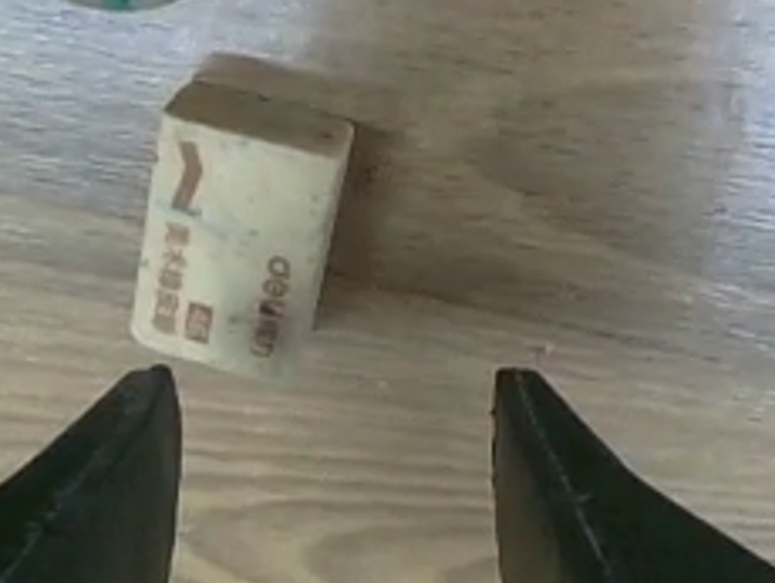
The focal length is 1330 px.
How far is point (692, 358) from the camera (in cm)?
17.1
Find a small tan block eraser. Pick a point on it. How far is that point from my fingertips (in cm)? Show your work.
Where the fingertips would meet: pixel (332, 405), depth ≈ 14.9 cm
Small tan block eraser: pixel (247, 170), depth ≈ 15.4 cm
Ahead = object depth - fingertip depth = 15.4 - 14.9 = 0.5 cm
Right of the fingertips ≈ -1.0 cm
Down from the fingertips ≈ -2.7 cm
Straight-line distance = √(ahead² + right² + down²) = √(0.5² + (-1.0)² + (-2.7)²) = 2.9 cm
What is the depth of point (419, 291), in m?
0.17
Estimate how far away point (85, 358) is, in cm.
18.5
